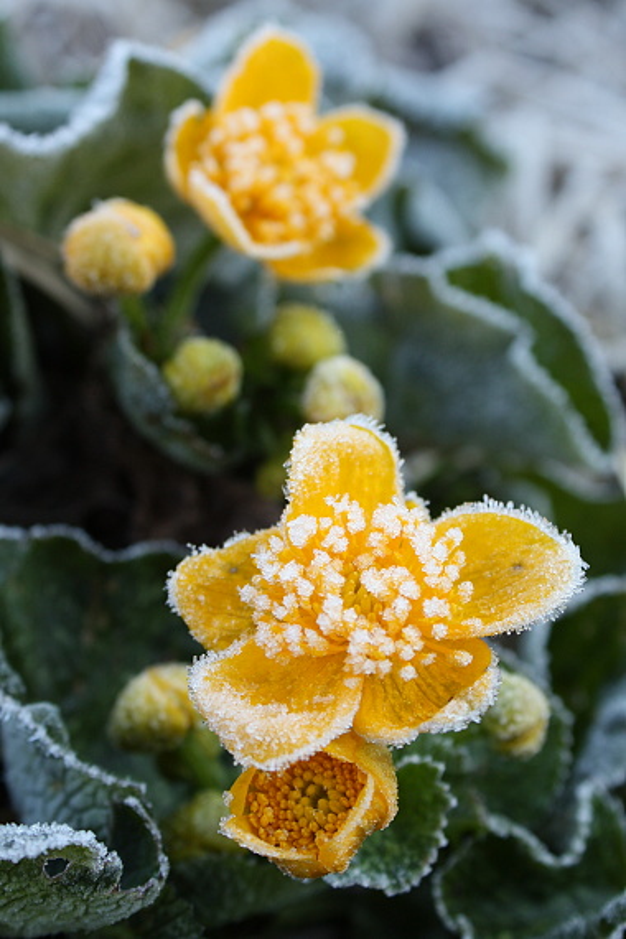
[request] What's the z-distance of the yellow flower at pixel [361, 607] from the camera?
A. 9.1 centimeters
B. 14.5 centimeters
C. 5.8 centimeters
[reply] B.
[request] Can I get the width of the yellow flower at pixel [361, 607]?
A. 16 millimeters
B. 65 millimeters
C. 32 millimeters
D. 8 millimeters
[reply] C.
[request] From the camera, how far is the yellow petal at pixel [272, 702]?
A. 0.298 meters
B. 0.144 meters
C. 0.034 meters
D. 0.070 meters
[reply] B.
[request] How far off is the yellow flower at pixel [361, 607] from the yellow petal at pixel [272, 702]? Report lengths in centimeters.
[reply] 1.1 centimeters.
